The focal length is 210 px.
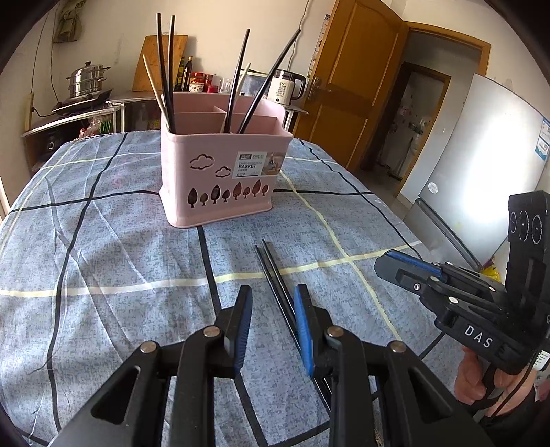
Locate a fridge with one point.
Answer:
(487, 165)

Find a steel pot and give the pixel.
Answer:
(88,81)

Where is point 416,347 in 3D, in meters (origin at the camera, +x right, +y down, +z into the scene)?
(0.164, 0.126, 0.174)

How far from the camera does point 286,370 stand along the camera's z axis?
0.142 meters

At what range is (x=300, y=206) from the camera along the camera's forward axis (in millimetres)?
312

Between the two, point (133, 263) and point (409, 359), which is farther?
point (133, 263)

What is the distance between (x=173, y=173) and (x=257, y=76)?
130.9 cm

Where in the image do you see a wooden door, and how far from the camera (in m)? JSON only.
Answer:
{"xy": [357, 86], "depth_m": 1.194}

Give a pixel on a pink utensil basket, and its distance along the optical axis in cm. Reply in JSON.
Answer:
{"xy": [220, 172], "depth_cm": 21.2}

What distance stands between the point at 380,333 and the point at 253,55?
1698 mm

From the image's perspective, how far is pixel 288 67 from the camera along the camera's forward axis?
1256 millimetres

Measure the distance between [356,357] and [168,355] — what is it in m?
0.067

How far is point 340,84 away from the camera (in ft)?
3.798

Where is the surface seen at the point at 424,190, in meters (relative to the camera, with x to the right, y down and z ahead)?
(0.729, -0.220, 0.803)

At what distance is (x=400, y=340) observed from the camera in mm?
179

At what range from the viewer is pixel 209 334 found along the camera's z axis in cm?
7.5

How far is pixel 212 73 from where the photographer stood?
3.647 ft

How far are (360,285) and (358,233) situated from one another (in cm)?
9.7

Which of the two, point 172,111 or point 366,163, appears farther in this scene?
point 366,163

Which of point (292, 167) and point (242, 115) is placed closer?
point (242, 115)

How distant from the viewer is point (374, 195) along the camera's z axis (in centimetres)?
42.7
